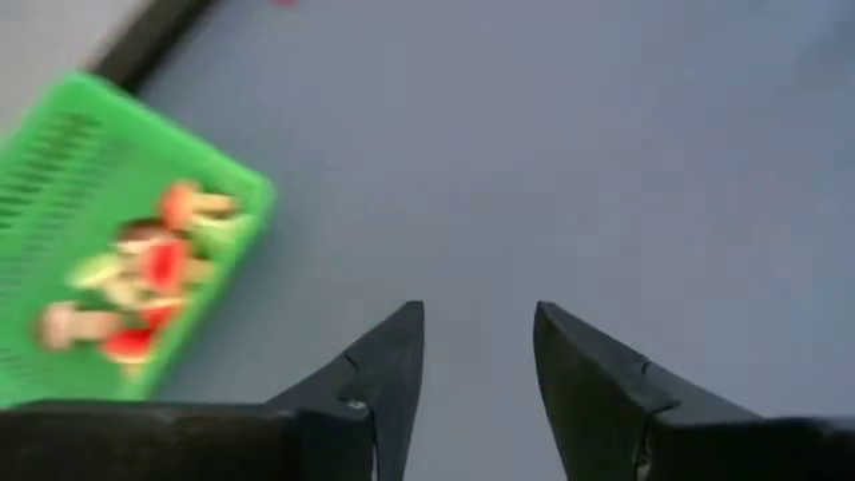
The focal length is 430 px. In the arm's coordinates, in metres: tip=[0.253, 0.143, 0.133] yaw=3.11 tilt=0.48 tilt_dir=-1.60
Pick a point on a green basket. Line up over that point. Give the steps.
Green basket: pixel (94, 254)
Where the gripper would land: (449, 310)
Error right in the image ≈ -0.200 m
Error up in the image ≈ 0.030 m
Image right, in the arm's axes = (cos(yaw), sin(yaw)) = (cos(3.11), sin(3.11)) = (-1.000, 0.032)
Image up, in the arm's axes = (-sin(yaw), cos(yaw)) = (-0.032, -1.000)
Move = error right * image right + error up * image up = -0.200 * (-1.000, 0.032) + 0.030 * (-0.032, -1.000) = (0.199, -0.036) m
New position = tip + move = (0.253, 0.143) + (0.199, -0.036) = (0.452, 0.107) m
Distance to move = sqrt(0.199^2 + (-0.036)^2) = 0.202 m
Lined up before the move (within 0.02 m)? 0.202 >= 0.02, so no
